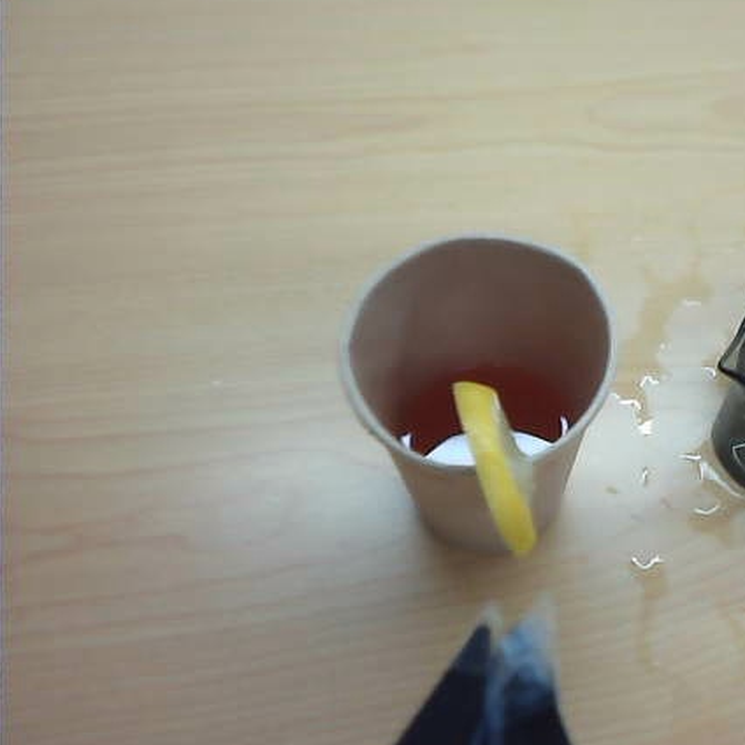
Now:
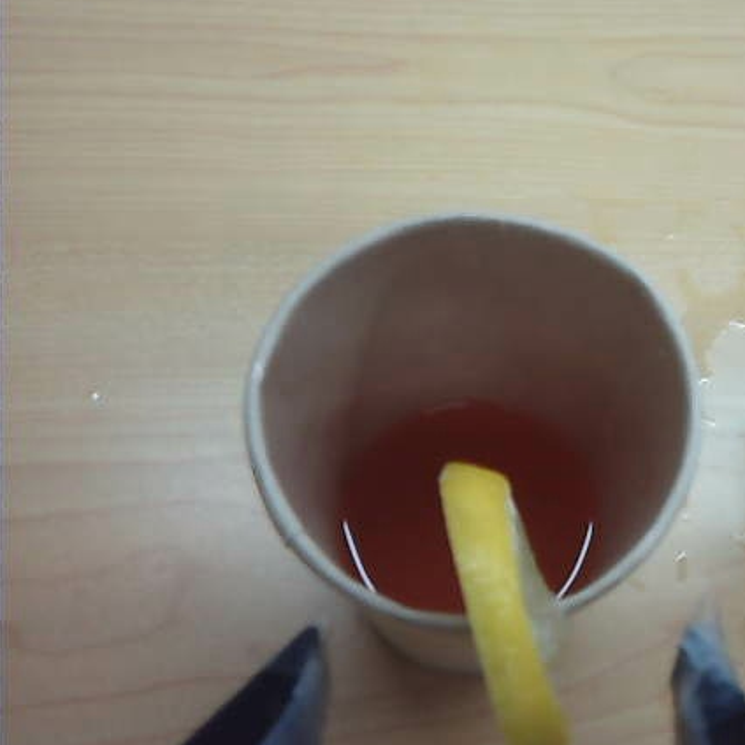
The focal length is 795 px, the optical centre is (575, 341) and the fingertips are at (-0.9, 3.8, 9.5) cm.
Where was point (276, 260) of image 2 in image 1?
[339, 277]
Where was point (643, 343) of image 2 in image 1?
[587, 312]
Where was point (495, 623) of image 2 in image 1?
[484, 453]
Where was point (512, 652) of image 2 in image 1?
[494, 468]
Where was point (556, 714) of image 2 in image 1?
[521, 503]
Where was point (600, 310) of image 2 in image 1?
[560, 293]
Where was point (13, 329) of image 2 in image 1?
[154, 338]
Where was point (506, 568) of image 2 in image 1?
[489, 426]
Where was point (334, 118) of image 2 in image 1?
[374, 167]
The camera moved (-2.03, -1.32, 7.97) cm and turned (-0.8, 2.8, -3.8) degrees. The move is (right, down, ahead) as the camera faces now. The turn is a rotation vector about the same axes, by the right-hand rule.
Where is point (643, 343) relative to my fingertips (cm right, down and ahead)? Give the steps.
Match in image 1: (587, 312)
Lens distortion: small
Without the rotation = (587, 312) rotated by (0.8, -2.8, 3.8) degrees = (550, 300)
Shift in x = 550 - 643 = -93 px
Pixels from centre = 550 - 575 = -25 px
Depth = (focal length × move right - pixels from centre × move ahead) / shift = (795 × (-2.03) - (-25) × 7.97) / (-93) = (-1613.85 - (-199.25)) / (-93) = -1414.6 / (-93) = 15.2 cm
Right of the camera = (x - centre x) × depth / focal length = (643 - 575) × 15.2 / 795 = 1.3 cm
Down from the camera = (y - centre y) × depth / focal length = (343 - 341) × 15.2 / 795 = 0.0 cm
From the fingertips = (right, down, depth) - fingertips = (1.3, 0.0, 15.2) - (-0.9, 3.8, 9.5) = (2.2, -3.8, 5.7) cm
Between the fingers? no
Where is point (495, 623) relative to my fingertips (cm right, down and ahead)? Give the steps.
Match in image 1: (484, 453)
Lens distortion: small
Without the rotation = (484, 453) rotated by (0.8, -2.8, 3.8) degrees = (438, 435)
Shift in y = 435 - 623 = -188 px
Pixels from centre = 435 - 341 = 94 px
Depth = (focal length × move down - pixels from centre × move ahead) / shift = (795 × (-1.32) - 94 × 7.97) / (-188) = (-1049.4 - 749.18) / (-188) = -1798.58 / (-188) = 9.6 cm
Right of the camera = (x - centre x) × depth / focal length = (495 - 575) × 9.6 / 795 = -1.0 cm
Down from the camera = (y - centre y) × depth / focal length = (623 - 341) × 9.6 / 795 = 3.4 cm
From the fingertips = (right, down, depth) - fingertips = (-1.0, 3.4, 9.6) - (-0.9, 3.8, 9.5) = (-0.1, -0.4, 0.1) cm
Between the fingers? yes
